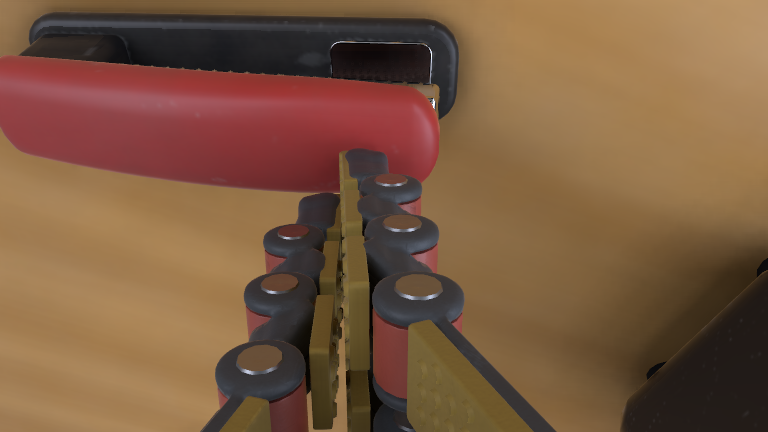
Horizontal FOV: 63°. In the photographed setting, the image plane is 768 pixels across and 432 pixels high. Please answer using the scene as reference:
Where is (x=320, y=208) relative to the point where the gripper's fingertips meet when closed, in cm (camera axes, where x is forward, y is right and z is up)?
(-0.1, -0.6, 1.0)

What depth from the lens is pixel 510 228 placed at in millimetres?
261

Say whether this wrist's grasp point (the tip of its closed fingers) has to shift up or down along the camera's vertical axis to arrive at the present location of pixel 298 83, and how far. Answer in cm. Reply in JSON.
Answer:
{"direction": "up", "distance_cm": 4.5}

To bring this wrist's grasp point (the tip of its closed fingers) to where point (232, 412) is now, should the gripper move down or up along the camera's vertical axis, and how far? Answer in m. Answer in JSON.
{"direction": "down", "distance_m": 0.021}

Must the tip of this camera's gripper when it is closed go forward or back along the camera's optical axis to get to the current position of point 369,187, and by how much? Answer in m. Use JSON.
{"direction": "back", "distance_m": 0.023}

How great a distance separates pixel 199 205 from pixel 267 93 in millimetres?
111

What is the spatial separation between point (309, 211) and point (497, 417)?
0.103 metres

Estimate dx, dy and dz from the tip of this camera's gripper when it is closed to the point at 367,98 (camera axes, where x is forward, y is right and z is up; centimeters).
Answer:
(0.1, 0.6, 4.0)

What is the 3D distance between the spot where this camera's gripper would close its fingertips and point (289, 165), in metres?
0.031

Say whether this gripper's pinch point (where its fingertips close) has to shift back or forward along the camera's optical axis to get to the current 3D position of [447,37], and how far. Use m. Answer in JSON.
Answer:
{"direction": "forward", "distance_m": 0.034}

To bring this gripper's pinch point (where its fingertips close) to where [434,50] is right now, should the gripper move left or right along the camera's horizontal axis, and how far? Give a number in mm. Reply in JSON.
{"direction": "right", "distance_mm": 27}

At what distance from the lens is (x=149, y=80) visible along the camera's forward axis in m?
0.177

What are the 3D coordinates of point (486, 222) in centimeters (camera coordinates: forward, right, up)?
(26.0, 4.3, -0.3)

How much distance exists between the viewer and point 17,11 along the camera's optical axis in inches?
8.57

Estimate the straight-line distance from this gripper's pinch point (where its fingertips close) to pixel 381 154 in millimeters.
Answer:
27

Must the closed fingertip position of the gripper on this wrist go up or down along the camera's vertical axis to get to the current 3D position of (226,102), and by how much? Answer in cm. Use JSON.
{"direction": "up", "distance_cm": 3.9}

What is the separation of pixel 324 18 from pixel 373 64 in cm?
2.2

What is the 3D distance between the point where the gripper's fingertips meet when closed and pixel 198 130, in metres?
0.054

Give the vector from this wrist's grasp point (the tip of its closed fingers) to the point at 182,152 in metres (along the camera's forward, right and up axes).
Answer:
(0.015, -0.048, 0.027)

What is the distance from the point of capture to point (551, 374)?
0.320 meters
